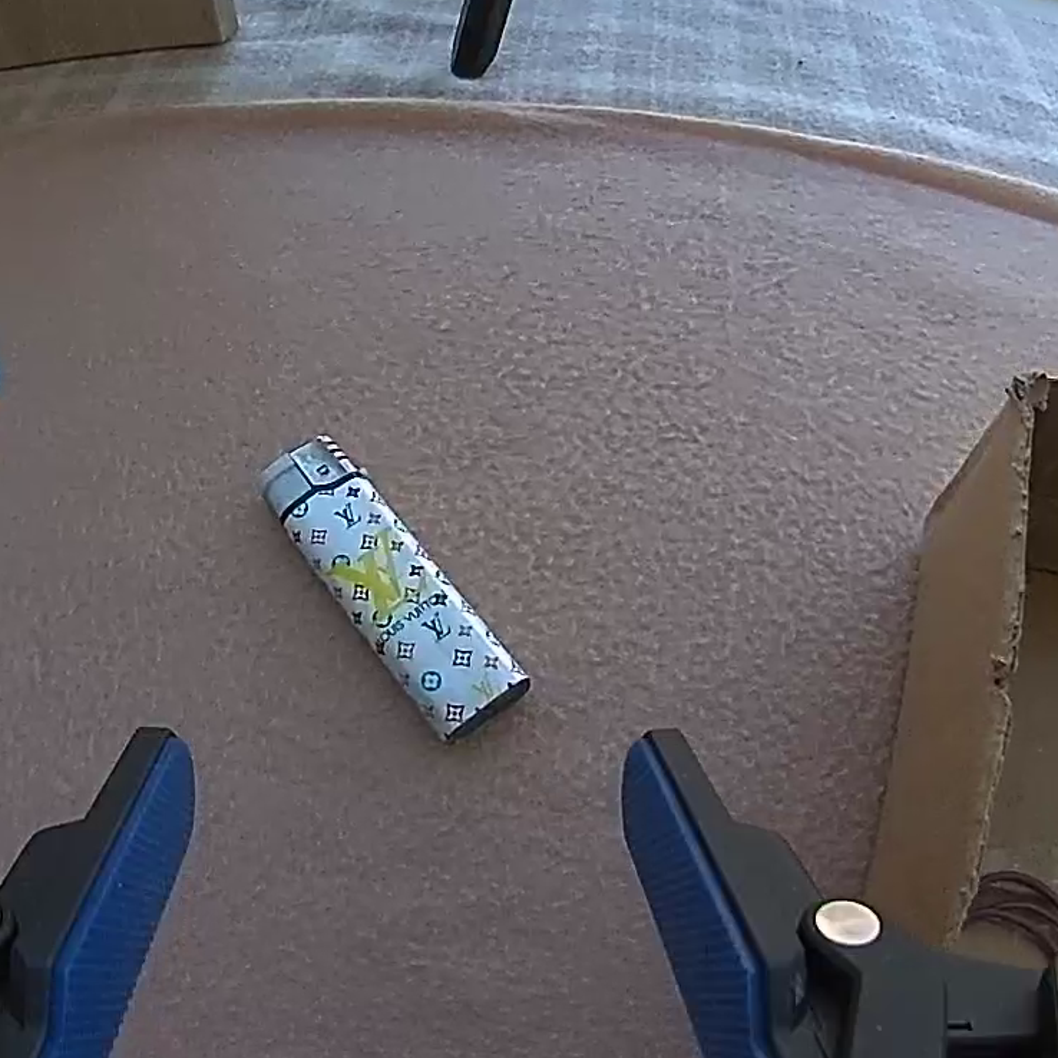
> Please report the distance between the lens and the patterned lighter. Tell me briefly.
Roughly 0.195 m.
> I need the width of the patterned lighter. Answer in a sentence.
I'd put it at 0.022 m.
